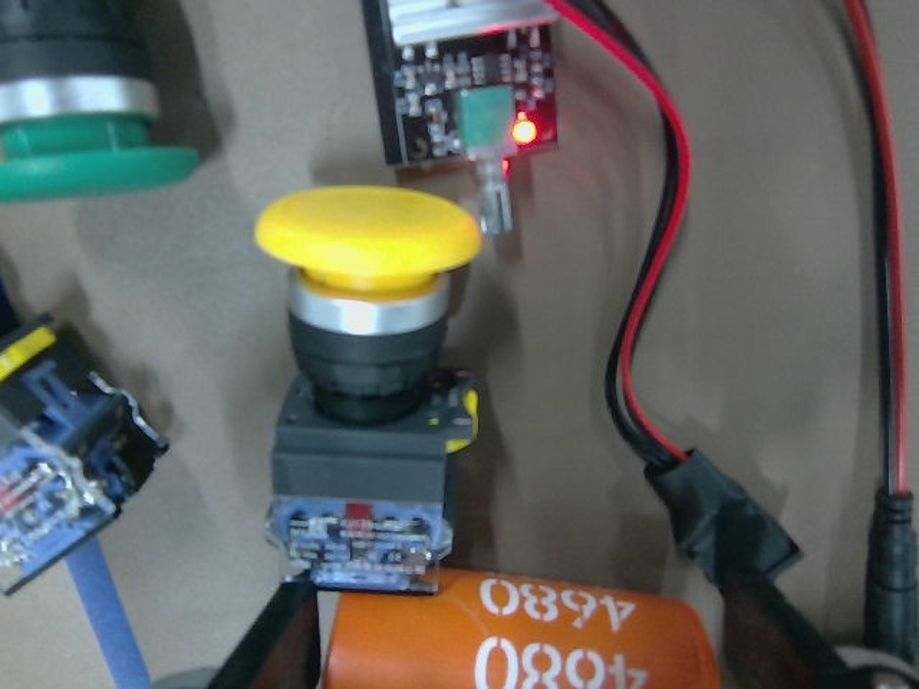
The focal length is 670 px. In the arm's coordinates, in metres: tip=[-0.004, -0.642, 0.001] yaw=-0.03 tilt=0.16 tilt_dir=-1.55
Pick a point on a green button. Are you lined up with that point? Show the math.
Green button: pixel (71, 137)
Going straight down, the gripper lands at: (512, 565)
Error right in the picture ≈ -0.075 m
Error up in the picture ≈ 0.104 m
Picture right, in the arm's axes = (cos(yaw), sin(yaw)) = (cos(-0.03), sin(-0.03)) = (1.000, -0.030)
Picture up, in the arm's axes = (-sin(yaw), cos(yaw)) = (0.030, 1.000)
Move = error right · picture right + error up · picture up = -0.075 · (1.000, -0.030) + 0.104 · (0.030, 1.000) = (-0.072, 0.106) m
Target = tip + move = (-0.004, -0.642) + (-0.072, 0.106) = (-0.076, -0.536) m
Length of the move = √((-0.072)² + 0.106²) = 0.128 m
Lined up (within 0.02 m)? 0.128 ≥ 0.02, so no
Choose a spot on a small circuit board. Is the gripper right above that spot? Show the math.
Small circuit board: pixel (465, 81)
Going straight down, the gripper lands at: (512, 565)
Error right in the picture ≈ -0.010 m
Error up in the picture ≈ 0.114 m
Picture right, in the arm's axes = (cos(yaw), sin(yaw)) = (cos(-0.03), sin(-0.03)) = (1.000, -0.030)
Picture up, in the arm's axes = (-sin(yaw), cos(yaw)) = (0.030, 1.000)
Move = error right · picture right + error up · picture up = -0.010 · (1.000, -0.030) + 0.114 · (0.030, 1.000) = (-0.007, 0.114) m
Target = tip + move = (-0.004, -0.642) + (-0.007, 0.114) = (-0.011, -0.528) m
Length of the move = √((-0.007)² + 0.114²) = 0.114 m
Lined up (within 0.02 m)? 0.114 ≥ 0.02, so no
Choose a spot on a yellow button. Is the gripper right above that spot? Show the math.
Yellow button: pixel (365, 246)
Going straight down, the gripper lands at: (512, 565)
Error right in the picture ≈ -0.027 m
Error up in the picture ≈ 0.086 m
Picture right, in the arm's axes = (cos(yaw), sin(yaw)) = (cos(-0.03), sin(-0.03)) = (1.000, -0.030)
Picture up, in the arm's axes = (-sin(yaw), cos(yaw)) = (0.030, 1.000)
Move = error right · picture right + error up · picture up = -0.027 · (1.000, -0.030) + 0.086 · (0.030, 1.000) = (-0.024, 0.087) m
Target = tip + move = (-0.004, -0.642) + (-0.024, 0.087) = (-0.028, -0.555) m
Length of the move = √((-0.024)² + 0.087²) = 0.090 m
Lined up (within 0.02 m)? 0.090 ≥ 0.02, so no
